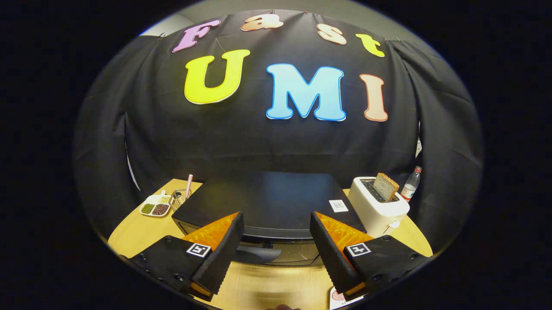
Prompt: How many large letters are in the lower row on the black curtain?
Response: There are three large letters in the lower row.

Prompt: Measure how far the bread slice at 384,186 and the spot at 271,202 are from each other.
Response: About 316 mm

Prompt: How far away does the surface at 186,101 sit from the point where this was shot?
Response: About 465 mm

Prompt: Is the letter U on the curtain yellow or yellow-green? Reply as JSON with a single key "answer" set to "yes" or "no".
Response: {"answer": "yes"}

Prompt: The spot at 271,202 and the bread slice at 384,186: which of them is farther from the lens?
Response: The bread slice

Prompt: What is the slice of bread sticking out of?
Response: The slice of bread is sticking out of the white toaster.

Prompt: Depth to the white toaster at 379,210, please.
Response: About 232 mm

